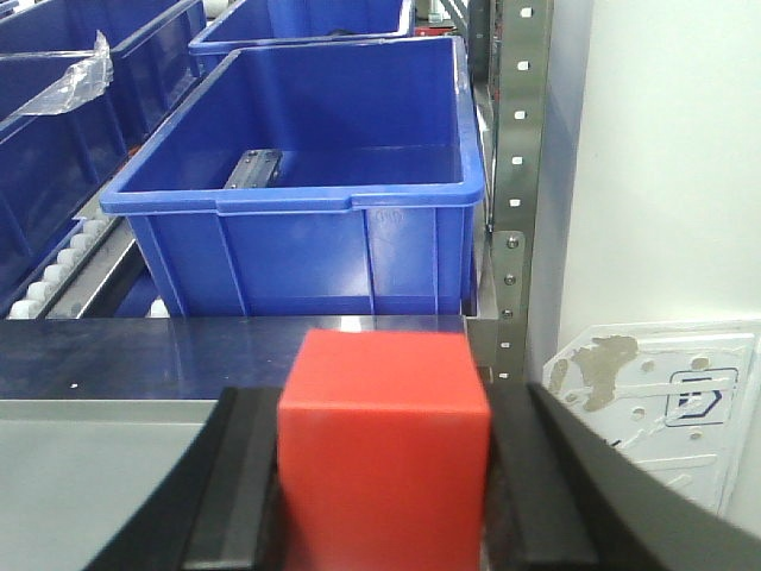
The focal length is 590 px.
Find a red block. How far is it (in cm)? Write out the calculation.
Pixel: (381, 428)
Edge pixels: (277, 450), (488, 450)
Size in the image = 488 - 277 = 211 px
Real size ~ 3.1 cm
Depth = focal length * real size / size in the image = 590 * 3.1 / 211 = 8.7 cm
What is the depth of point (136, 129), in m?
1.002
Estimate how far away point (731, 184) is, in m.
0.709
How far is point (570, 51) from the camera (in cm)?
71.6
